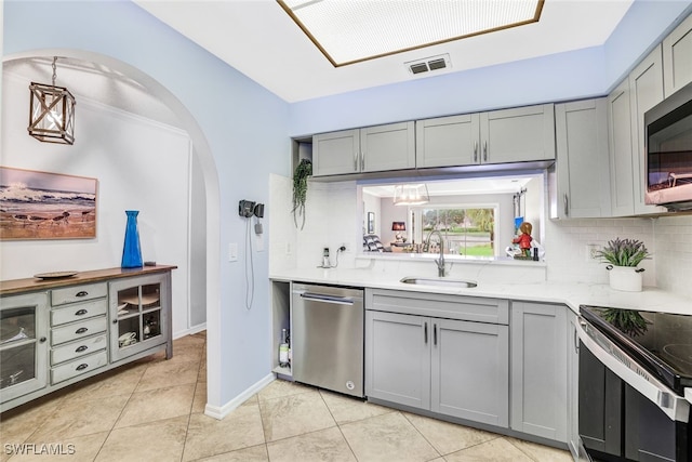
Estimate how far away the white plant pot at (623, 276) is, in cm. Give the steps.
Opposite edges: (606, 267), (644, 271)
Physical size: about 24.8 cm
Size in pixels = sqrt((644 - 606)^2 + (271 - 267)^2) = 38 px
Focal length: about 330 px
Distance from the camera = focal length * physical size / size in pixels = 330 * 24.8 / 38 = 215.4 cm
